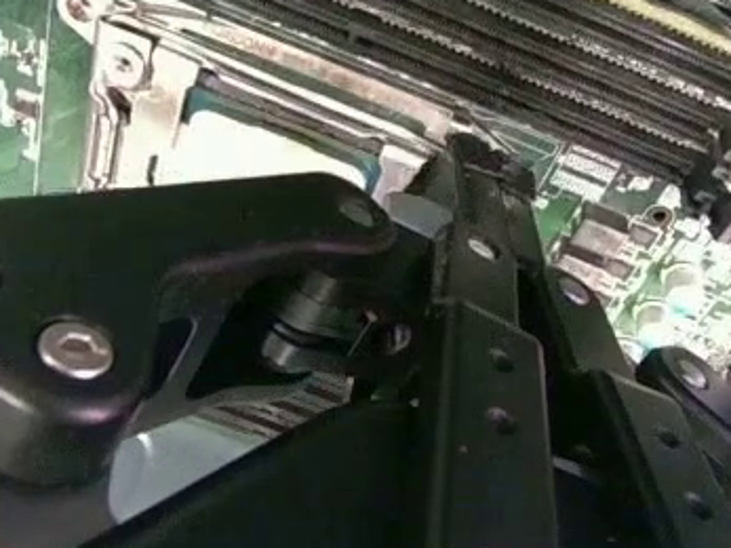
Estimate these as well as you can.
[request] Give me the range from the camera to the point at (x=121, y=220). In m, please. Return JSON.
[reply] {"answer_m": 0.087}
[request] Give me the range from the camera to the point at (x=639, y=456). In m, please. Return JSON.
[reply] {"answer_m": 0.087}
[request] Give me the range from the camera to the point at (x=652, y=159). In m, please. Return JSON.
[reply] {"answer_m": 0.161}
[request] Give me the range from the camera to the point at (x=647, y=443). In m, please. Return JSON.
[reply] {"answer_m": 0.089}
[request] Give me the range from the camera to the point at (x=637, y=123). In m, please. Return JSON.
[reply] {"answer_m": 0.160}
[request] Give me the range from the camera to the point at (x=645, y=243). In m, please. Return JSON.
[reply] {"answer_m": 0.177}
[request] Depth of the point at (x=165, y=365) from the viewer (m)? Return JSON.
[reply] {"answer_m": 0.094}
